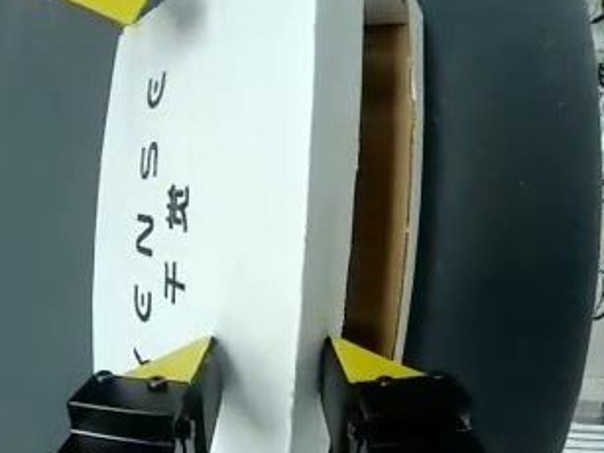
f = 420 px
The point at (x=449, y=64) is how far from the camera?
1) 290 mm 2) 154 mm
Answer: 2)
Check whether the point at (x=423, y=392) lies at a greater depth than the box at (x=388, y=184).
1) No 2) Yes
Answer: 1)
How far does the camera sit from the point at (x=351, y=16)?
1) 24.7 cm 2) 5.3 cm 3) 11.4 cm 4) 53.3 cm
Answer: 3)
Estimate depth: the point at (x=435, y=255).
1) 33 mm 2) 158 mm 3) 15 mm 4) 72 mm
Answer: 2)
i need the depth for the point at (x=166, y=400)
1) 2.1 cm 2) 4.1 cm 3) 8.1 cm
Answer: 3)
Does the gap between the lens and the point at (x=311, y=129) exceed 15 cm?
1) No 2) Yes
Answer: 1)
